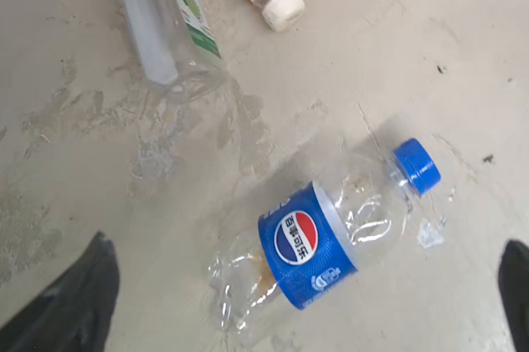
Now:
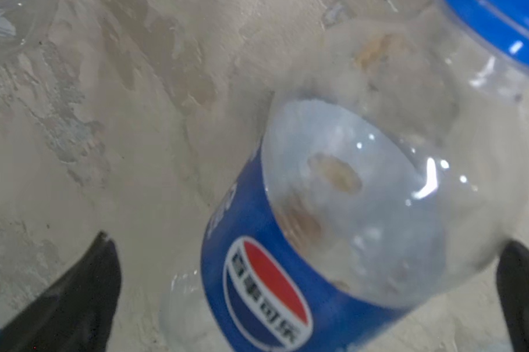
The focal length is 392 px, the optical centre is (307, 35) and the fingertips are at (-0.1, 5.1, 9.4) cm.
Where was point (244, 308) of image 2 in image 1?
[285, 240]
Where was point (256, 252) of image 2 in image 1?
[302, 216]
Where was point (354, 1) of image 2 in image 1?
[353, 154]
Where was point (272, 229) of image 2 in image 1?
[315, 207]
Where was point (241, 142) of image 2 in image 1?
[265, 203]
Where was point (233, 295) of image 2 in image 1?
[280, 235]
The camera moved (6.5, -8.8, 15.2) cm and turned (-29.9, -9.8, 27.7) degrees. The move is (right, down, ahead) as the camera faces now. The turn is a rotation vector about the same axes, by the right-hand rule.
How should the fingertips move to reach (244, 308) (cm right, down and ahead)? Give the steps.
Same point in image 1: (285, 240)
Lens distortion: small
Without the rotation = (285, 240) rotated by (29.9, 9.8, -27.7) degrees = (392, 0)
Disparity in y = 0 − 308 = -308 px
Pixels from centre = 0 − 35 = -35 px
Depth = (focal length × move down − pixels from centre × move ahead) / disparity = (392 × (-8.8) − (-35) × 15.2) / (-308) = (-3449.6 − (-532)) / (-308) = -2917.6 / (-308) = 9.5 cm
Right of the camera ≈ -1.5 cm
Down from the camera ≈ 6.2 cm
From the fingertips = (right, down, depth) − fingertips = (-1.5, 6.2, 9.5) − (-0.1, 5.1, 9.4) = (-1.4, 1.1, 0.1) cm
Between the fingers? maybe
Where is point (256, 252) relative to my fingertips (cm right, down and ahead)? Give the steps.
Same point in image 1: (302, 216)
Lens distortion: small
Without the rotation = (302, 216) rotated by (29.9, 9.8, -27.7) degrees = (399, -24)
Disparity in y = -24 − 252 = -276 px
Pixels from centre = -24 − 35 = -59 px
Depth = (focal length × move down − pixels from centre × move ahead) / disparity = (392 × (-8.8) − (-59) × 15.2) / (-276) = (-3449.6 − (-896.8)) / (-276) = -2552.8 / (-276) = 9.2 cm
Right of the camera ≈ -1.2 cm
Down from the camera ≈ 4.8 cm
From the fingertips = (right, down, depth) − fingertips = (-1.2, 4.8, 9.2) − (-0.1, 5.1, 9.4) = (-1.1, -0.3, -0.2) cm
Between the fingers? yes
